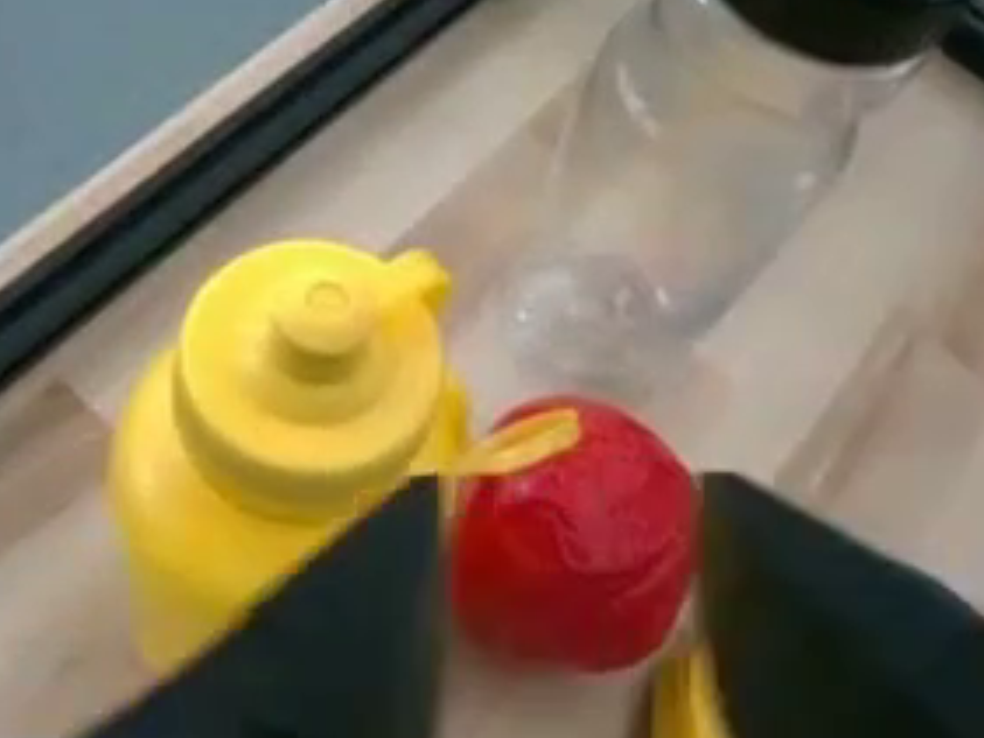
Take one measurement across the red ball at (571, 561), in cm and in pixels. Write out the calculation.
True size ≈ 7.4 cm
Opposite edges: (556, 662), (596, 402)
Size in the image = √((596 - 556)² + (662 - 402)²) = 263 px
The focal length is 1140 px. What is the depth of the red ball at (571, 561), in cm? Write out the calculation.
Depth = focal length · true size / size in the image = 1140 · 7.4 / 263 = 32.1 cm
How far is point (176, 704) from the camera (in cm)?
6.3
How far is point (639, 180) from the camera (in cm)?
30.9
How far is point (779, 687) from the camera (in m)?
0.09
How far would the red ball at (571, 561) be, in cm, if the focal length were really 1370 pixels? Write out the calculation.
Depth = focal length · true size / size in the image = 1370 · 7.4 / 263 = 38.5 cm
